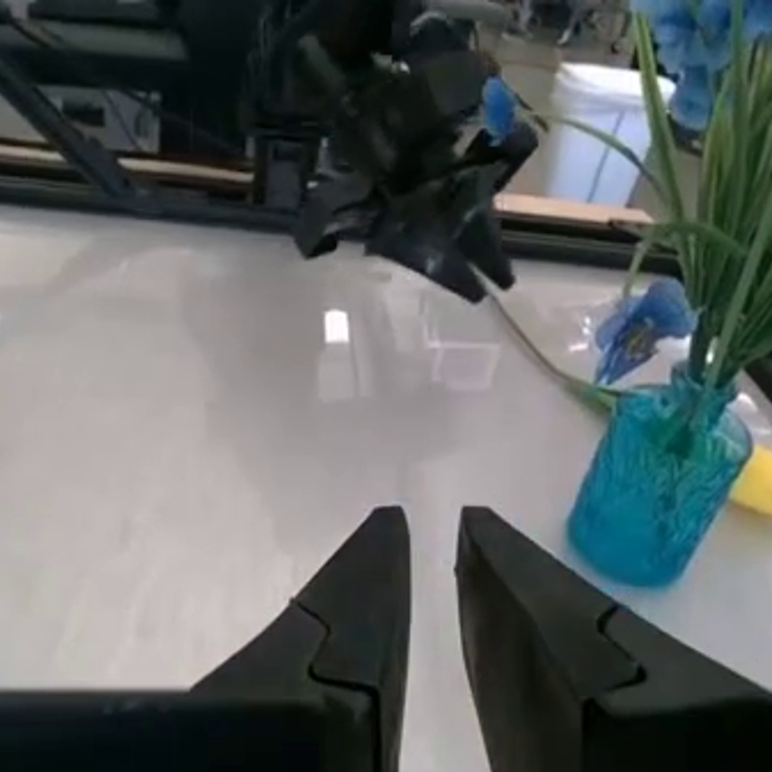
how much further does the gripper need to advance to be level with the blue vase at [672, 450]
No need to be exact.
21 centimetres
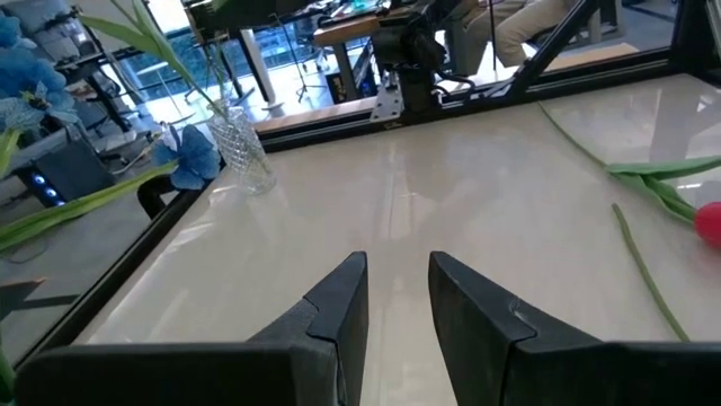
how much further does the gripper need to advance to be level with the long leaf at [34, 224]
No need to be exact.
4 centimetres
